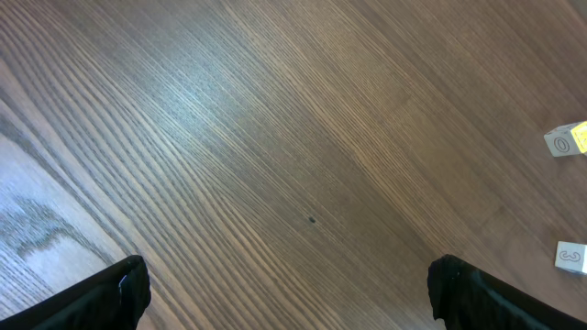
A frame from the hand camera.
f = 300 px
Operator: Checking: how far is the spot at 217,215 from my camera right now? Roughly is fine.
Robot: Approx. 0.27 m.
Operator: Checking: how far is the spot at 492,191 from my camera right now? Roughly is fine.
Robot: Approx. 0.34 m.
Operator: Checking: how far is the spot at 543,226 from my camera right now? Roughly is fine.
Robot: Approx. 0.35 m.
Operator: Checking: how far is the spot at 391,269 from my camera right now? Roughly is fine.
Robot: Approx. 0.30 m.
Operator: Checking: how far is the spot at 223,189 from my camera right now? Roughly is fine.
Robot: Approx. 0.28 m.
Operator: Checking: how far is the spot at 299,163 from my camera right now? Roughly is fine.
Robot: Approx. 0.30 m.
